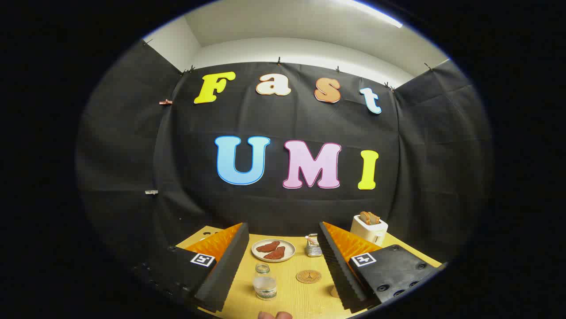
**Question:** Tell me the distance from the viewpoint to the white toaster @ <369, 228>. (in m) Number only.
**Answer:** 0.489

**Question:** Tell me the distance from the viewpoint to the plate @ <273, 250>. (in m) Number only.
**Answer:** 0.564

**Question:** Tell me the distance from the viewpoint to the small metal holder @ <313, 247>. (in m) Number only.
**Answer:** 0.509

**Question:** Tell me the distance from the viewpoint to pixel <319, 153>. (in m) Number only.
**Answer:** 0.805

**Question:** Tell me the distance from the viewpoint to pixel <359, 215>. (in m) Number only.
**Answer:** 0.640

**Question:** Tell me the distance from the viewpoint to pixel <167, 166>. (in m) Number only.
**Answer:** 0.710

**Question:** Straight-line distance, the white toaster @ <369, 228> to pixel <331, 223>? (in m) Number only.
**Answer:** 0.326

**Question:** Where along the depth axis is pixel <331, 223>, counting from the camera? (in m) Number only.
**Answer:** 0.790

